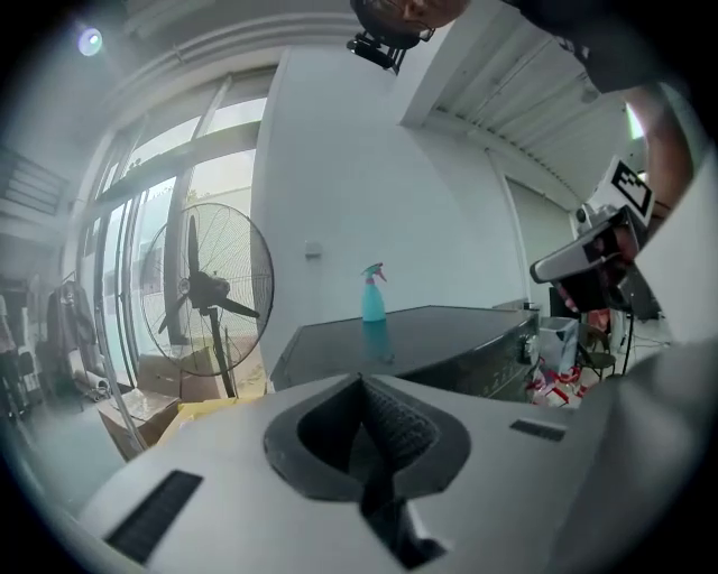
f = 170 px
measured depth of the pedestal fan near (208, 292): 626 mm
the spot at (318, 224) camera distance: 988 mm
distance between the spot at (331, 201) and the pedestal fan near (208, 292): 864 mm
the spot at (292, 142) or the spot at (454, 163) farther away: the spot at (454, 163)
